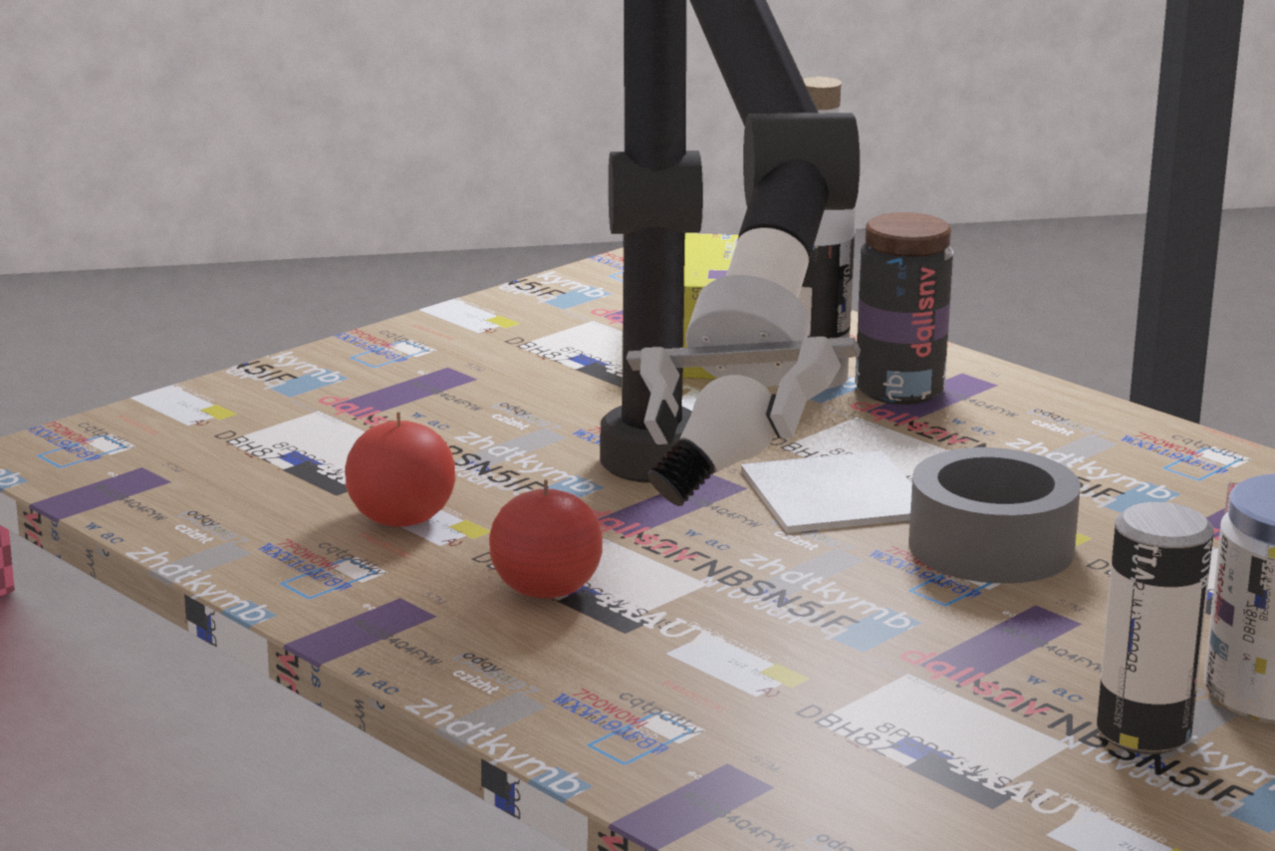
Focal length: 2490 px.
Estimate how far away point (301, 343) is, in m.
3.887
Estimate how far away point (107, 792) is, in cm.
264.5
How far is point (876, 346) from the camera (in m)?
1.850
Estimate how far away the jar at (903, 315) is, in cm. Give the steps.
Real span ≈ 14.3 cm
Edge pixels: (898, 404), (909, 212)
Apparent span = √((909 - 898)² + (404 - 212)²) = 192 px
Distance from the camera = focal length · real span / apparent span = 2490 · 14.3 / 192 = 185.5 cm
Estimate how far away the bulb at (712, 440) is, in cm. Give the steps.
Real span ≈ 7.7 cm
Edge pixels: (660, 493), (765, 388)
Apparent span = √((765 - 660)² + (493 - 388)²) = 148 px
Distance from the camera = focal length · real span / apparent span = 2490 · 7.7 / 148 = 129.5 cm
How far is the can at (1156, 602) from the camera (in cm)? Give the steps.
Real span ≈ 14.1 cm
Edge pixels: (1141, 753), (1166, 502)
Apparent span = √((1166 - 1141)² + (753 - 502)²) = 252 px
Distance from the camera = focal length · real span / apparent span = 2490 · 14.1 / 252 = 139.3 cm
